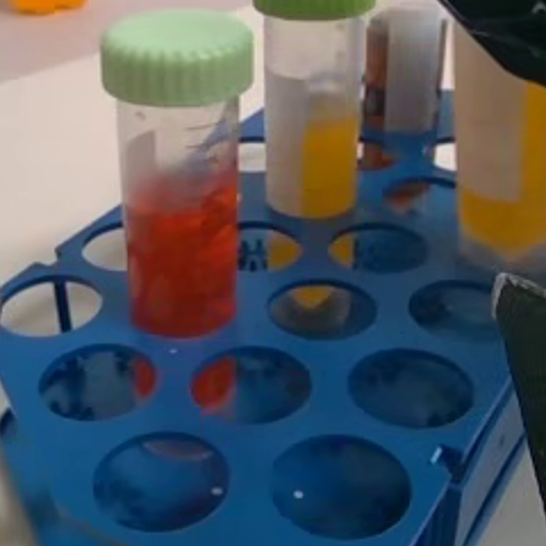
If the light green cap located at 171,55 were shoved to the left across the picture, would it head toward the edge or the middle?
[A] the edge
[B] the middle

A

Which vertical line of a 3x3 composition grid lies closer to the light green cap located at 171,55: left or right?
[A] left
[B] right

A

